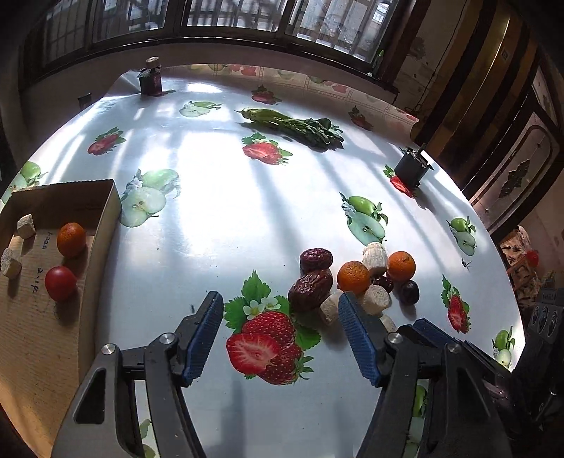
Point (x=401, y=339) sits 70 mm from the camera.
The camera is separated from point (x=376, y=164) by 380 mm.
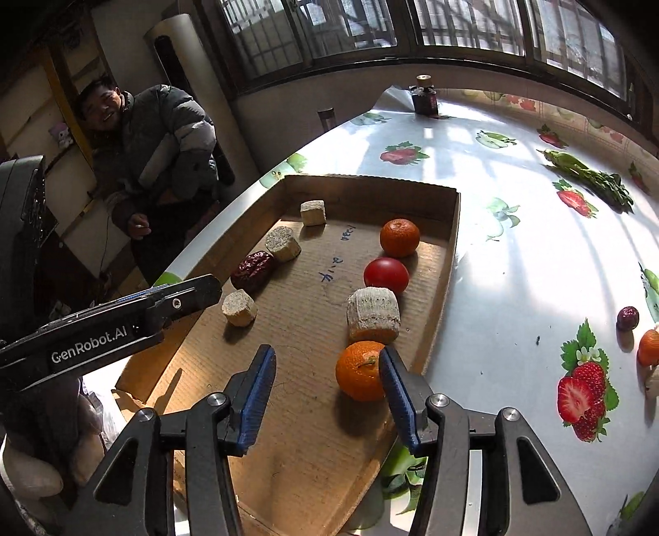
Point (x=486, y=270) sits 179 mm from the camera.
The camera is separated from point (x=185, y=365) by 193 mm.
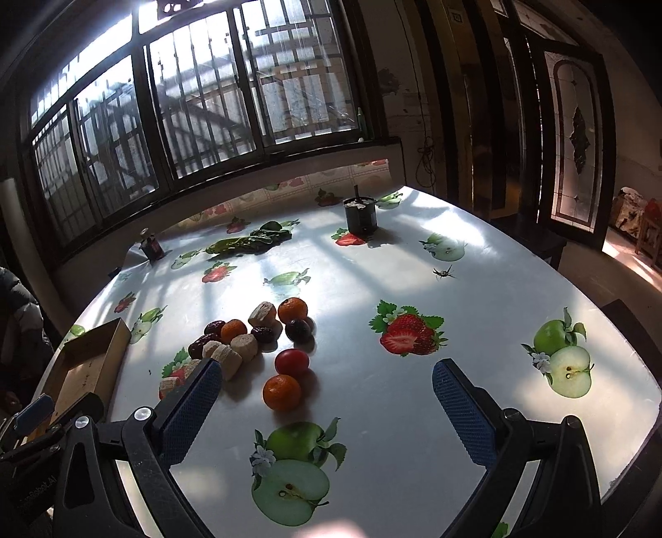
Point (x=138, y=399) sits 227 mm from the camera.
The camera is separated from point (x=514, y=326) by 215 mm.
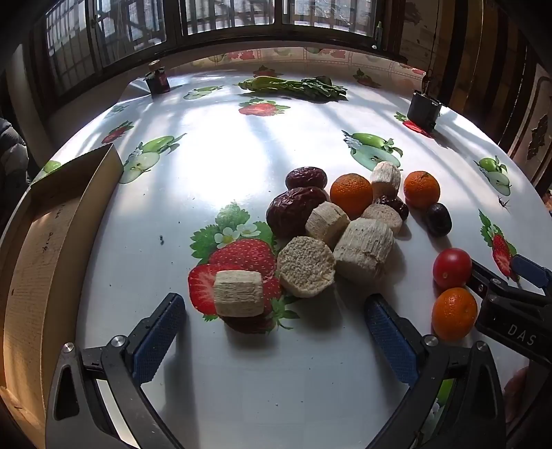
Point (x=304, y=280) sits 101 mm from the camera.
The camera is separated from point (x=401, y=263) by 126 mm.
